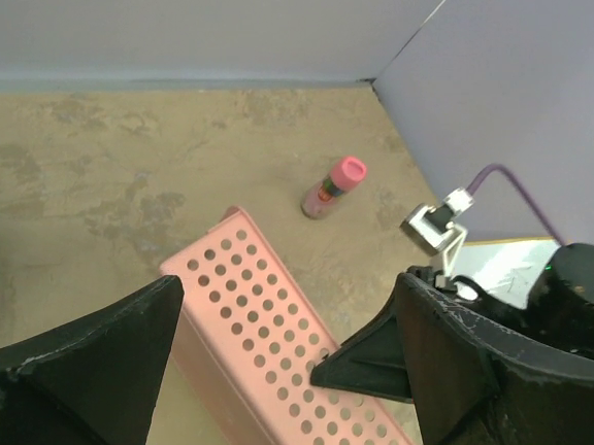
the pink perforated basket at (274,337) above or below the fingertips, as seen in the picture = below
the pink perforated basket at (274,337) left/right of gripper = left
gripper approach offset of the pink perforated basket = 2.4 in
